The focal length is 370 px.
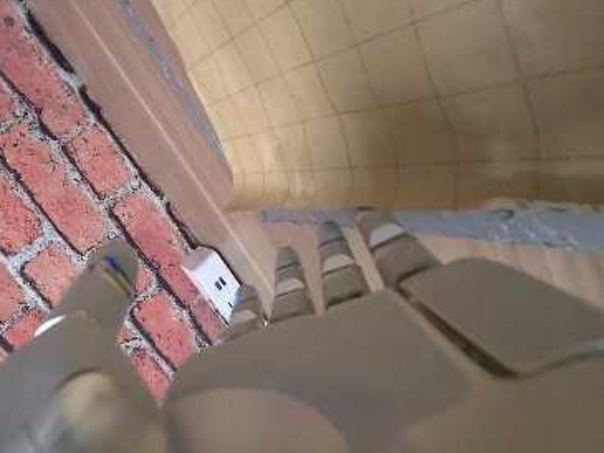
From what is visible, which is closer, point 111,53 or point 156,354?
point 111,53

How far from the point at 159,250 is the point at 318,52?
0.45m

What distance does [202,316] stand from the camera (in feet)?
1.91

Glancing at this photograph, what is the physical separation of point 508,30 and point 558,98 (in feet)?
0.07

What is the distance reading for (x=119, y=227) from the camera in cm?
50.0

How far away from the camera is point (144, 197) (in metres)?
0.52

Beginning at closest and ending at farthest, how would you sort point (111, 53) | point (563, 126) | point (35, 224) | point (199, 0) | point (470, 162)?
point (563, 126) → point (470, 162) → point (199, 0) → point (111, 53) → point (35, 224)

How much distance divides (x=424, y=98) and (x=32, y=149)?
491 millimetres

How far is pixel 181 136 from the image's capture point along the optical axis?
1.115 feet

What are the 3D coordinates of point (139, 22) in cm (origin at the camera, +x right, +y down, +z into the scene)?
(-11.9, -13.7, 25.1)

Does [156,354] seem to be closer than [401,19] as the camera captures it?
No

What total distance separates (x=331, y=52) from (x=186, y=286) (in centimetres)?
47.7

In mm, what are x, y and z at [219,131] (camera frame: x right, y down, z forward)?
(-58, -60, 247)

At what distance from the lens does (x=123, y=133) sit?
47.2 centimetres

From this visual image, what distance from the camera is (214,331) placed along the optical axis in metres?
0.59

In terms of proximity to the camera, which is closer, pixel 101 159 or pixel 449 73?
pixel 449 73

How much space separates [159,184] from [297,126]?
1.226 feet

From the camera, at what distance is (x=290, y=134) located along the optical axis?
8.16 inches

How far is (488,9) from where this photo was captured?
0.384 ft

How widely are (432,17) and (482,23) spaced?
0.01 metres

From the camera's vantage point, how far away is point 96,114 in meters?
0.47

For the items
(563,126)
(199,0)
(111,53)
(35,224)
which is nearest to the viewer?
(563,126)

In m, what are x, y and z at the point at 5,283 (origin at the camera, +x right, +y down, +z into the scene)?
(-0.389, 0.070, 0.417)
